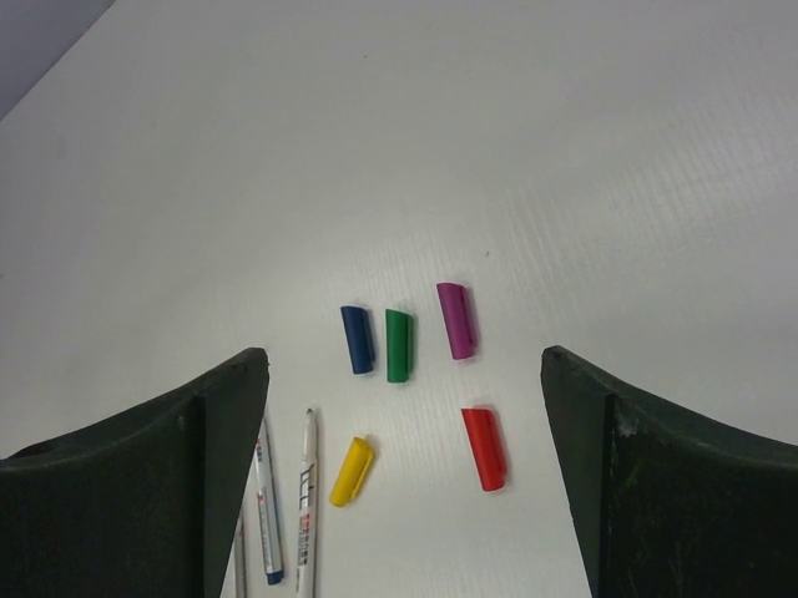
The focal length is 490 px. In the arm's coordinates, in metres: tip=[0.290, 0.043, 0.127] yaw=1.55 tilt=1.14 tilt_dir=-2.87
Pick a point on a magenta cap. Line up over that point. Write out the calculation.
Magenta cap: at (453, 295)
Spot straight below the gripper: (526, 368)
Gap right in the picture ≈ -0.035 m
Gap up in the picture ≈ 0.038 m
Picture right, in the arm's axes = (cos(yaw), sin(yaw)) = (cos(1.55), sin(1.55)) = (0.021, 1.000)
Picture up, in the arm's axes = (-sin(yaw), cos(yaw)) = (-1.000, 0.021)
Move = gap right × picture right + gap up × picture up = -0.035 × (0.021, 1.000) + 0.038 × (-1.000, 0.021) = (-0.039, -0.034) m
Target = tip + move = (0.290, 0.043) + (-0.039, -0.034) = (0.251, 0.009) m
Length of the move = √((-0.039)² + (-0.034)²) = 0.052 m
Lined up already (within 0.02 m)? 0.052 ≥ 0.02, so no
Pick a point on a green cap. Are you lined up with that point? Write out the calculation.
Green cap: at (397, 320)
Spot straight below the gripper: (526, 368)
Gap right in the picture ≈ -0.070 m
Gap up in the picture ≈ 0.028 m
Picture right, in the arm's axes = (cos(yaw), sin(yaw)) = (cos(1.55), sin(1.55)) = (0.021, 1.000)
Picture up, in the arm's axes = (-sin(yaw), cos(yaw)) = (-1.000, 0.021)
Move = gap right × picture right + gap up × picture up = -0.070 × (0.021, 1.000) + 0.028 × (-1.000, 0.021) = (-0.029, -0.069) m
Target = tip + move = (0.290, 0.043) + (-0.029, -0.069) = (0.261, -0.026) m
Length of the move = √((-0.029)² + (-0.069)²) = 0.075 m
Lined up (within 0.02 m)? 0.075 ≥ 0.02, so no
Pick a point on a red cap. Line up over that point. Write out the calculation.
Red cap: at (480, 420)
Spot straight below the gripper: (526, 368)
Gap right in the picture ≈ -0.022 m
Gap up in the picture ≈ -0.025 m
Picture right, in the arm's axes = (cos(yaw), sin(yaw)) = (cos(1.55), sin(1.55)) = (0.021, 1.000)
Picture up, in the arm's axes = (-sin(yaw), cos(yaw)) = (-1.000, 0.021)
Move = gap right × picture right + gap up × picture up = -0.022 × (0.021, 1.000) + (-0.025) × (-1.000, 0.021) = (0.025, -0.023) m
Target = tip + move = (0.290, 0.043) + (0.025, -0.023) = (0.315, 0.020) m
Length of the move = √(0.025² + (-0.023)²) = 0.034 m
Lined up already (within 0.02 m)? 0.034 ≥ 0.02, so no
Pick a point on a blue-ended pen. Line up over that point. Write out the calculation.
Blue-ended pen: at (267, 507)
Spot straight below the gripper: (526, 368)
Gap right in the picture ≈ -0.173 m
Gap up in the picture ≈ -0.086 m
Picture right, in the arm's axes = (cos(yaw), sin(yaw)) = (cos(1.55), sin(1.55)) = (0.021, 1.000)
Picture up, in the arm's axes = (-sin(yaw), cos(yaw)) = (-1.000, 0.021)
Move = gap right × picture right + gap up × picture up = -0.173 × (0.021, 1.000) + (-0.086) × (-1.000, 0.021) = (0.082, -0.175) m
Target = tip + move = (0.290, 0.043) + (0.082, -0.175) = (0.372, -0.132) m
Length of the move = √(0.082² + (-0.175)²) = 0.193 m
Lined up already (within 0.02 m)? 0.193 ≥ 0.02, so no
